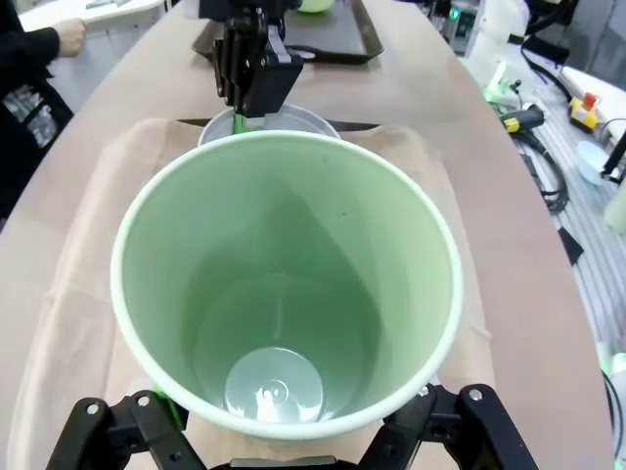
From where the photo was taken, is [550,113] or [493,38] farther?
[550,113]

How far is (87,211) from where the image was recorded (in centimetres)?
28.8

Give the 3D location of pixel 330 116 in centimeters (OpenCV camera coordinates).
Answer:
(2.8, -14.8, 39.8)

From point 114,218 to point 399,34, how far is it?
1.937 feet

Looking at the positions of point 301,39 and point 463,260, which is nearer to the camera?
point 463,260

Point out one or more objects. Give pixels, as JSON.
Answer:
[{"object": "pale green cup", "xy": [285, 285]}]

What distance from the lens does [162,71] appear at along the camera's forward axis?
1.511 ft

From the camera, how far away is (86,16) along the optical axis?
30.74 inches

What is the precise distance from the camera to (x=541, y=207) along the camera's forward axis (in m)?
0.331

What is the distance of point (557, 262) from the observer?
0.947 ft

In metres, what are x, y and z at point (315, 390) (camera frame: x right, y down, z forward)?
(0.005, 0.082, 0.185)

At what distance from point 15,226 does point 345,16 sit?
0.668m

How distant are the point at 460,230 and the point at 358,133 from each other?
13.9 centimetres

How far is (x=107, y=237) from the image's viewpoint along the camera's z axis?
0.267 m

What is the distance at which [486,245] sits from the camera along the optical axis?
11.72 inches

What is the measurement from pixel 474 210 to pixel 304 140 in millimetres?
267

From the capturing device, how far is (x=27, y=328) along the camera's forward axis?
22.8 cm

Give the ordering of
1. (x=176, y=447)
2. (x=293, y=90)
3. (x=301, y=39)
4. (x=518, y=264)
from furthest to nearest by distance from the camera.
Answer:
(x=301, y=39) > (x=293, y=90) > (x=518, y=264) > (x=176, y=447)
